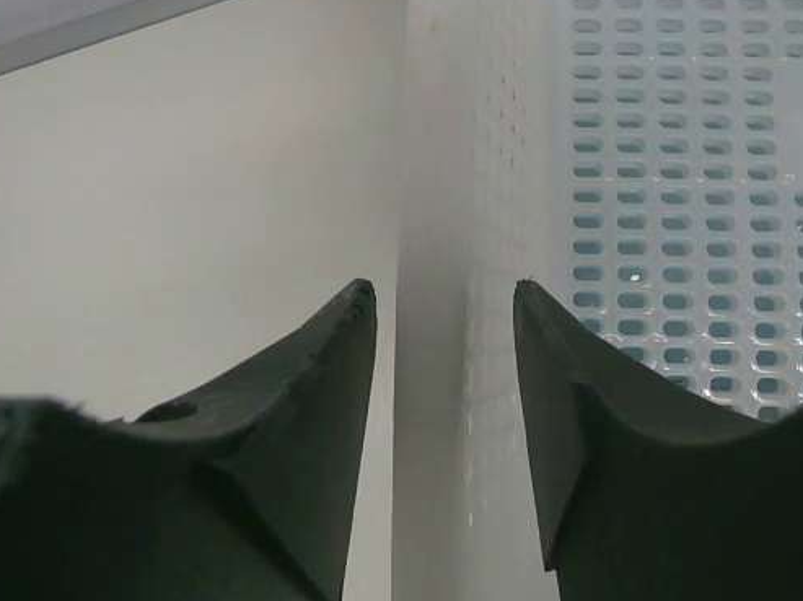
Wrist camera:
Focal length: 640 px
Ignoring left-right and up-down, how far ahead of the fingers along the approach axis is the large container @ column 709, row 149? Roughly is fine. Around 4 in to go.
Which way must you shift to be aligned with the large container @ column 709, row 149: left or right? Right, no doubt.
